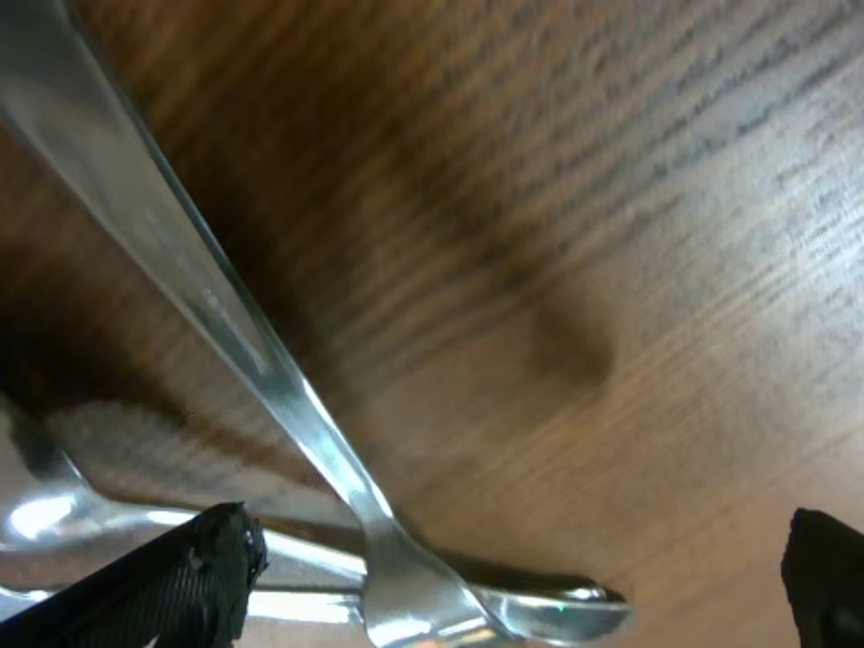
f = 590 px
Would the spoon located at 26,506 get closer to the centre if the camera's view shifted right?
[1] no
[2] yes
1
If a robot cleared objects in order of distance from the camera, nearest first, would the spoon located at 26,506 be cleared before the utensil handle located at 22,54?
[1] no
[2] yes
1
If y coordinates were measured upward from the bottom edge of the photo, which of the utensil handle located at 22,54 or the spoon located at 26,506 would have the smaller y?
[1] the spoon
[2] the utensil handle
1
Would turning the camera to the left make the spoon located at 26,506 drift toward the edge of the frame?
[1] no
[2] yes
1
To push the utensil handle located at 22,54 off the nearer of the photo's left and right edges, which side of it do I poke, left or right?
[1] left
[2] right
2
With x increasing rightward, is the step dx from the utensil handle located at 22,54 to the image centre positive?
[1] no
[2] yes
2
